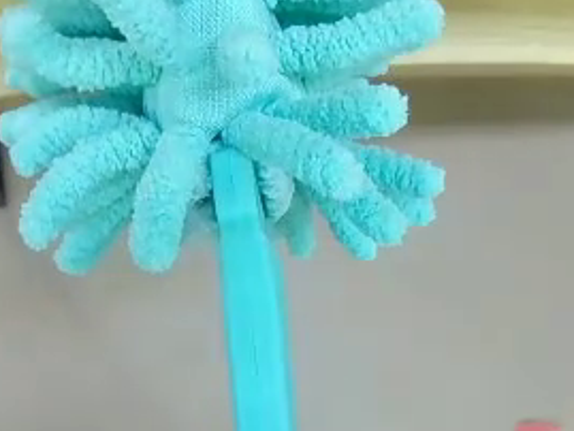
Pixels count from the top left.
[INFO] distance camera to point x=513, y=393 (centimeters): 41.2
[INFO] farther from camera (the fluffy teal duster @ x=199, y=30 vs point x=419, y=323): point x=419, y=323
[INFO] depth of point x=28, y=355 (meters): 0.342
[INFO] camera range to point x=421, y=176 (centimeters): 13.6
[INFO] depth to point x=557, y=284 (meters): 0.429
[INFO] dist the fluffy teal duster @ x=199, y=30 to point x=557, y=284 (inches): 14.3
